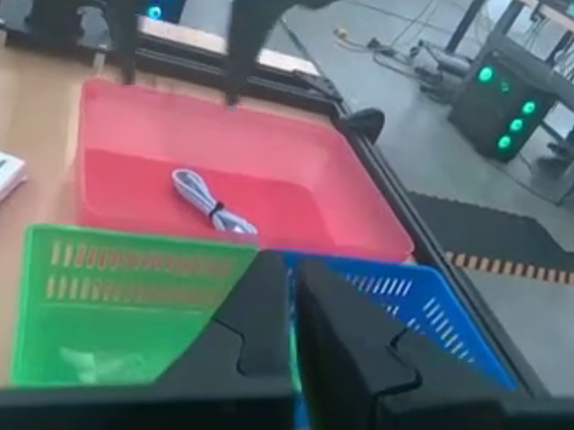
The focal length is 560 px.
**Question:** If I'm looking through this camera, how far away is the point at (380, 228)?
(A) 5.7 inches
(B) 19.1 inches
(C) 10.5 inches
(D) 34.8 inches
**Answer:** B

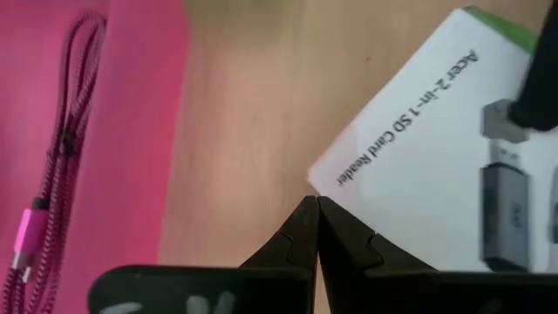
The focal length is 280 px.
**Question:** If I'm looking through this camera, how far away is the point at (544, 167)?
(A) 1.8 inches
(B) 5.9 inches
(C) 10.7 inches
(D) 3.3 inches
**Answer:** D

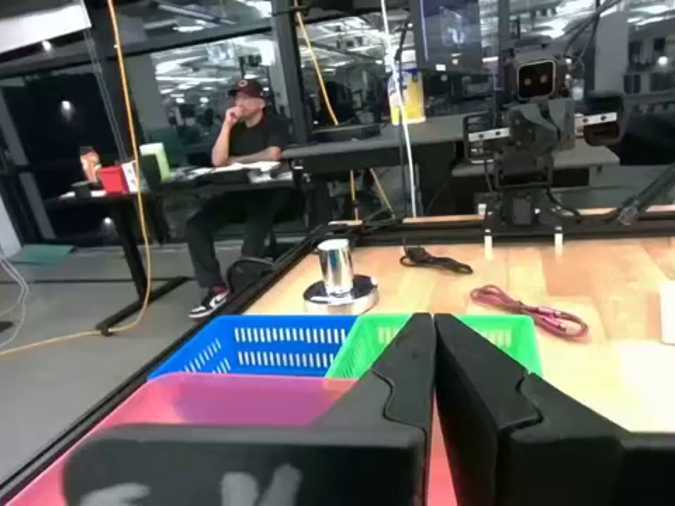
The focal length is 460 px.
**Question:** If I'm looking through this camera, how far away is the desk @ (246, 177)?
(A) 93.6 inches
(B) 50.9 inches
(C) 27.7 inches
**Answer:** A

